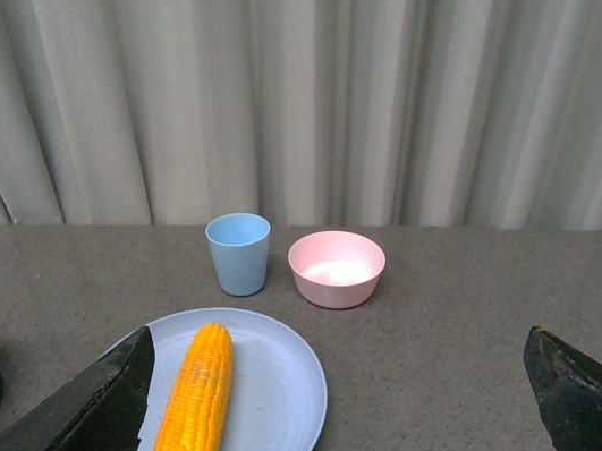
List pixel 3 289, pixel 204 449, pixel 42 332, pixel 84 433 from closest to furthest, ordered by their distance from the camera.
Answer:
pixel 84 433, pixel 204 449, pixel 42 332, pixel 3 289

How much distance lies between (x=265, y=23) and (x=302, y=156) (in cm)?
18.8

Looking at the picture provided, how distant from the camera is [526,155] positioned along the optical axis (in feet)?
2.174

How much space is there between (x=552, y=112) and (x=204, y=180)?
50.4 centimetres

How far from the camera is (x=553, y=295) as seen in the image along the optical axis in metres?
0.566

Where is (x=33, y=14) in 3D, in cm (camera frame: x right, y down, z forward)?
(-34.0, -26.9, 57.1)

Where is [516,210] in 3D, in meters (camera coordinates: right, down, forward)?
(0.337, -0.024, 0.709)

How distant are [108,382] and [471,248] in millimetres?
654

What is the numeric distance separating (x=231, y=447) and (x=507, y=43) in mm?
607

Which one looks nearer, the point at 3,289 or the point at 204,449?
the point at 204,449

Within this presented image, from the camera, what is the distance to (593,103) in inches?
25.36

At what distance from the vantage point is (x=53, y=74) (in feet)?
1.890

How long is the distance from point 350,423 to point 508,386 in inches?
6.45

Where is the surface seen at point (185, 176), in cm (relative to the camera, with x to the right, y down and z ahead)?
(-17.5, -7.5, 68.4)

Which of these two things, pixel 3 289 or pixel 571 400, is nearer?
pixel 571 400

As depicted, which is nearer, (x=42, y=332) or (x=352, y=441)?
(x=352, y=441)

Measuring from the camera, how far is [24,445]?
62 mm

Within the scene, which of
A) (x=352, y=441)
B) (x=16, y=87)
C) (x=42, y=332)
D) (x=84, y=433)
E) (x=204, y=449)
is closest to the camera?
(x=84, y=433)

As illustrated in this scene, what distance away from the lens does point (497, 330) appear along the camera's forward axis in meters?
0.508

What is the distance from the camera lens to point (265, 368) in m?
0.446

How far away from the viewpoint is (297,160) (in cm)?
68.0

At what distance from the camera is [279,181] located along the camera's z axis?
71.2cm

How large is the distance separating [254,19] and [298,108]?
0.419ft
